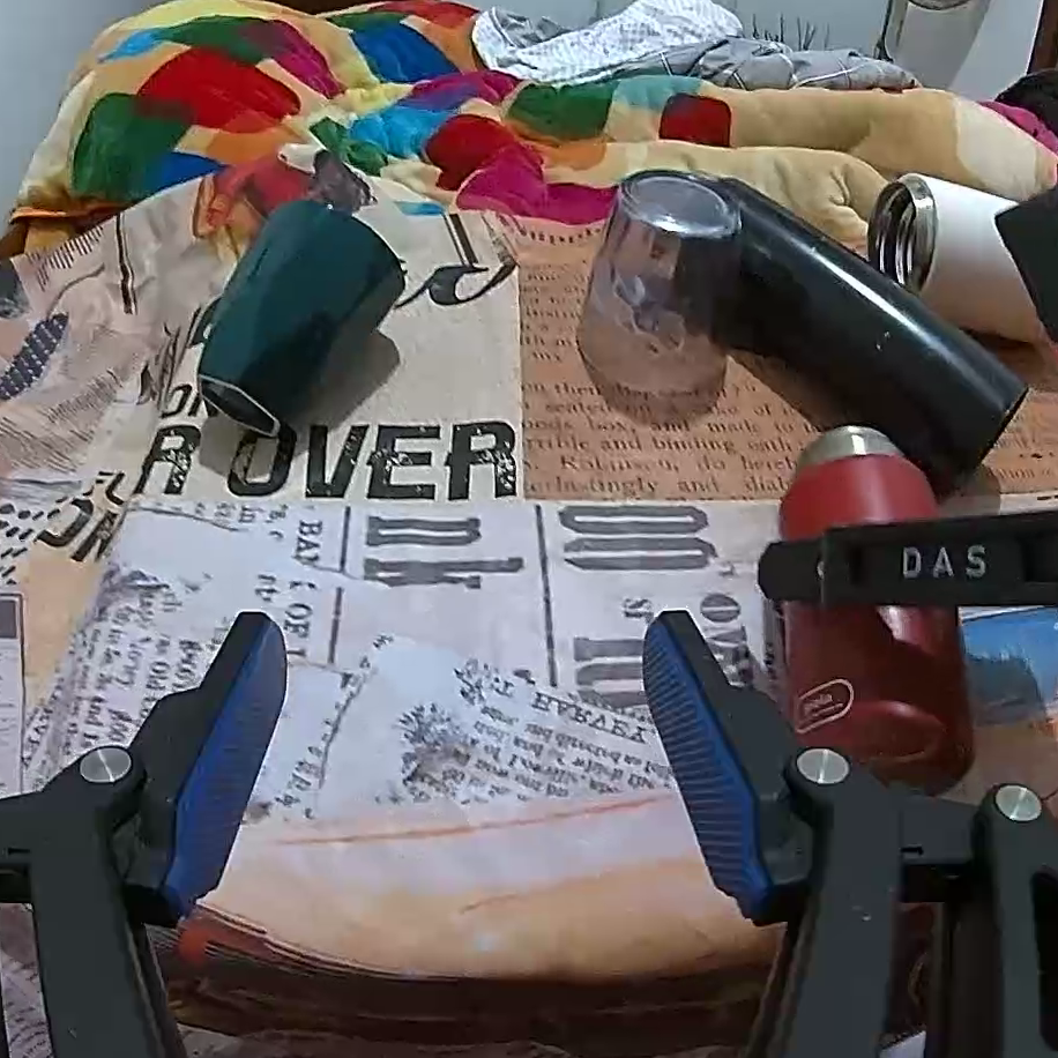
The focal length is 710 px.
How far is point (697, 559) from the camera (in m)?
0.259
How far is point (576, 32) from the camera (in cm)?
95.5
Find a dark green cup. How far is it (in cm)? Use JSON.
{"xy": [300, 304], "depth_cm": 28.3}
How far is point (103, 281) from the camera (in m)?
0.587
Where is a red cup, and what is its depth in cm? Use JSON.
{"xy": [871, 679], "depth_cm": 16.5}
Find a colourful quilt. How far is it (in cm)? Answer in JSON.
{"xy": [205, 90], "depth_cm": 64.4}
